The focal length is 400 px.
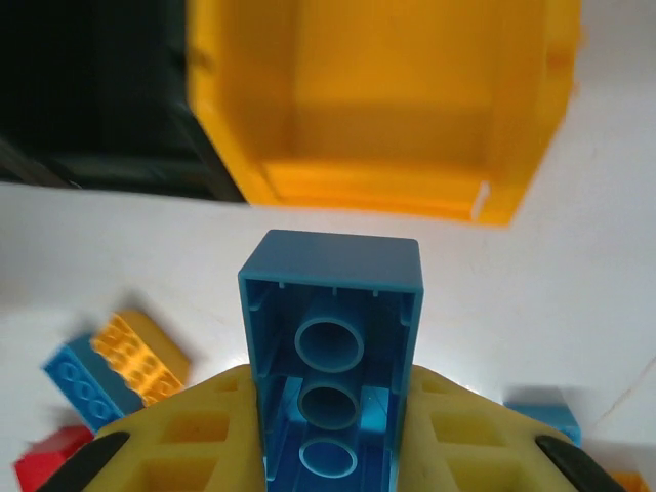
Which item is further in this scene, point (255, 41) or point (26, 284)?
point (26, 284)

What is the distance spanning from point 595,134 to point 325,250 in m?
0.168

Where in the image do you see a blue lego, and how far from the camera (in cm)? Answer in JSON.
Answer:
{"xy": [331, 337], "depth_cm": 8.2}

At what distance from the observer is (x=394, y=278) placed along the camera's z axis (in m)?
0.069

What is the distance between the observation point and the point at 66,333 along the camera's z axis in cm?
28.8

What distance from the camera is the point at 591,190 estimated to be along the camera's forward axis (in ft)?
0.610

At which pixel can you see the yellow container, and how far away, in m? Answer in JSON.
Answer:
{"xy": [384, 98], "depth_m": 0.201}

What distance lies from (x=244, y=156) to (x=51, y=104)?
13.2 centimetres

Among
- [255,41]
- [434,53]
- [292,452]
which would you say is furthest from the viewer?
[434,53]

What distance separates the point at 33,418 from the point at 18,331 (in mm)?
73

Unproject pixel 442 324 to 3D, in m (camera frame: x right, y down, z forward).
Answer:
(0.062, 0.042, 0.216)

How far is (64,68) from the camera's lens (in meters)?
0.225

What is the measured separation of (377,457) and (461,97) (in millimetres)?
163

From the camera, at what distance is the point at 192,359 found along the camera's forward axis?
26.3 cm

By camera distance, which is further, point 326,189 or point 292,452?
point 326,189

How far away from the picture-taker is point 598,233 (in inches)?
7.42

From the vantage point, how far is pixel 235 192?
0.198 m

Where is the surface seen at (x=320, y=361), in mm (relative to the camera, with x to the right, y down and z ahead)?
(-1, 22, 78)

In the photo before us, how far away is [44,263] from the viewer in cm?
28.2
